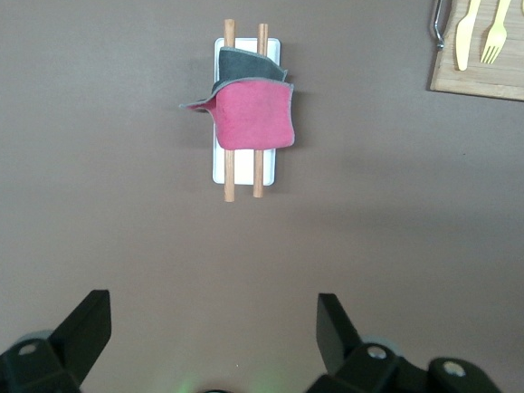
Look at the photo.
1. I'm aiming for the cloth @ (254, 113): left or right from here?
right
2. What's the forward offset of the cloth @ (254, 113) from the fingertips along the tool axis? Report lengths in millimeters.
approx. 325 mm
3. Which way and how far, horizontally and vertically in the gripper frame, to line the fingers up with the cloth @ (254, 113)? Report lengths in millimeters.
right: 33 mm, up: 124 mm
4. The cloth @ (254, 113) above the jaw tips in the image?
yes
